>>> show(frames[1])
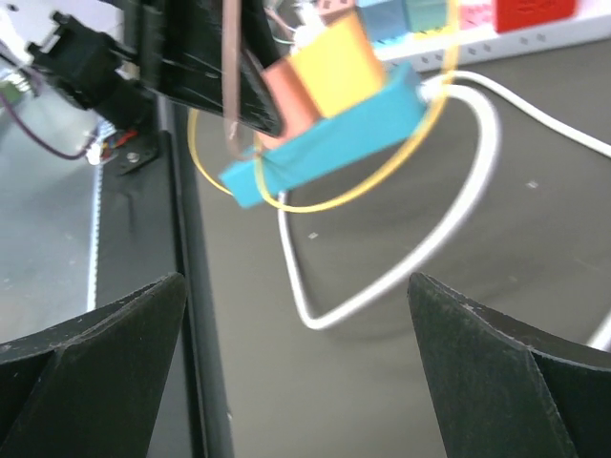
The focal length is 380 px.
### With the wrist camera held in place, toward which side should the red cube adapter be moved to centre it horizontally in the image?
Left.

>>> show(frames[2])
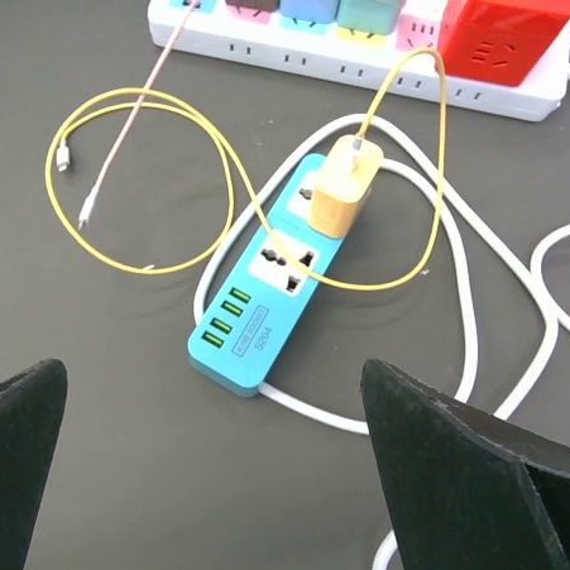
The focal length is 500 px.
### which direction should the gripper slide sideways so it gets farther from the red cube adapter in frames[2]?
Left.

